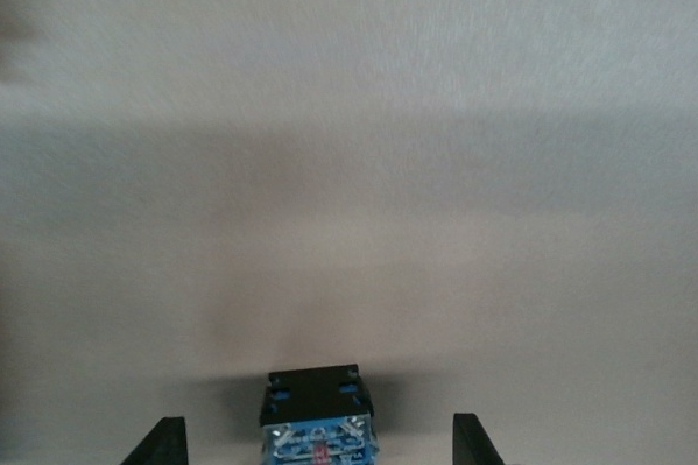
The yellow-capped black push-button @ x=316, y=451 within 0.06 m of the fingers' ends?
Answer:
yes
